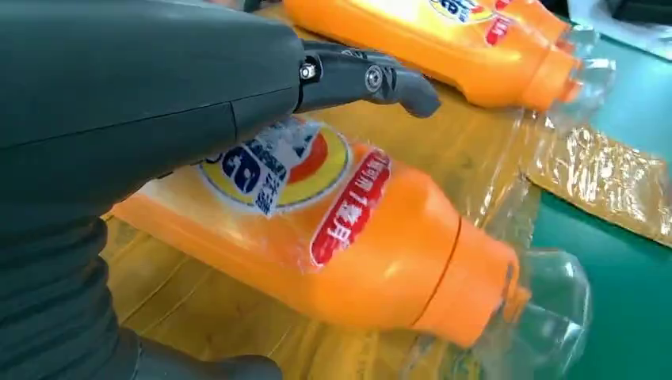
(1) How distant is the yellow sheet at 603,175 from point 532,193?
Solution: I get 0.081 m.
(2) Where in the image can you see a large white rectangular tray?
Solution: There isn't a large white rectangular tray in this view.
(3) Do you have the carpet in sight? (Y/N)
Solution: N
